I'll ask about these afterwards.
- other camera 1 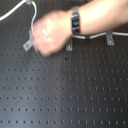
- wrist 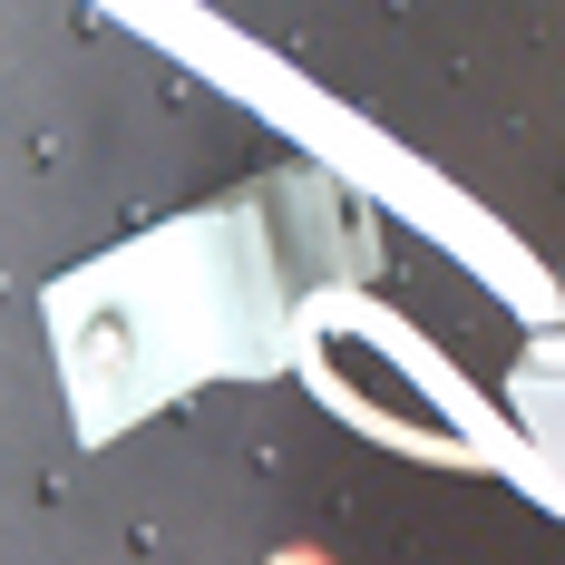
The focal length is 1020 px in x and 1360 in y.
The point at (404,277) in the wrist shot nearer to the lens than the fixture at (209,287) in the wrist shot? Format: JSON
{"estimate": false}
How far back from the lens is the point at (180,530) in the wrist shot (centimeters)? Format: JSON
{"estimate_cm": 23.5}
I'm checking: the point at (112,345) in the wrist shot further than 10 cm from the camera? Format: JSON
{"estimate": true}
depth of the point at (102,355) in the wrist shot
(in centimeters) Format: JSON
{"estimate_cm": 22.1}
